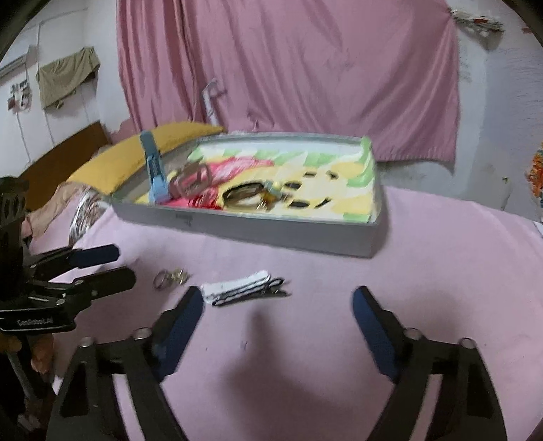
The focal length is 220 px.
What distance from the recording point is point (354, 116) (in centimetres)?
106.8

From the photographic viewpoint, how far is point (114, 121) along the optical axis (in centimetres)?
177.1

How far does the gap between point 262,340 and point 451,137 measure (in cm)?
137.6

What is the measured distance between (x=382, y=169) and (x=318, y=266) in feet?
4.181

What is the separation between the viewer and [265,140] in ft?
1.292

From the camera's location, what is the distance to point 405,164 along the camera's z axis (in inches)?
44.02

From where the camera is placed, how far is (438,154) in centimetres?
95.4

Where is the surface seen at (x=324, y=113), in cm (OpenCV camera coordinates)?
(30.4, -62.7, 113.9)

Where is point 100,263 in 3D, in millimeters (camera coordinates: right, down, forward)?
(-178, 42, 171)

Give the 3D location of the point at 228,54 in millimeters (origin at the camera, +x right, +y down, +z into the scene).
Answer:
(-278, -1055, 1062)

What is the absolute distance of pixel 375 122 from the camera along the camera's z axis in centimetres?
103.3

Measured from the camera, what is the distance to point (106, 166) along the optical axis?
53.1 cm

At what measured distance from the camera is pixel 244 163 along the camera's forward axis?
35.5cm

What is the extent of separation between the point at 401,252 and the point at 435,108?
1.182 m

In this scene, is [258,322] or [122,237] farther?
[122,237]

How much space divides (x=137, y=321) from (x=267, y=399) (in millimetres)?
125

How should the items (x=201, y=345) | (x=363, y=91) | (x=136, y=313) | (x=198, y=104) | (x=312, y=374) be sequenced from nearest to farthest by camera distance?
(x=312, y=374), (x=201, y=345), (x=136, y=313), (x=363, y=91), (x=198, y=104)

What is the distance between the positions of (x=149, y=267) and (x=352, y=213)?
0.712 ft

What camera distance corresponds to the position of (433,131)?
89.0 centimetres

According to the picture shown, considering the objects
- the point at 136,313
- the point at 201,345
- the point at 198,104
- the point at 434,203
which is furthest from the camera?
the point at 198,104

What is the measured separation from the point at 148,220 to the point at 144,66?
5.934 ft

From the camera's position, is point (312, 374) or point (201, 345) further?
point (201, 345)

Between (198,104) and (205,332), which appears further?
(198,104)
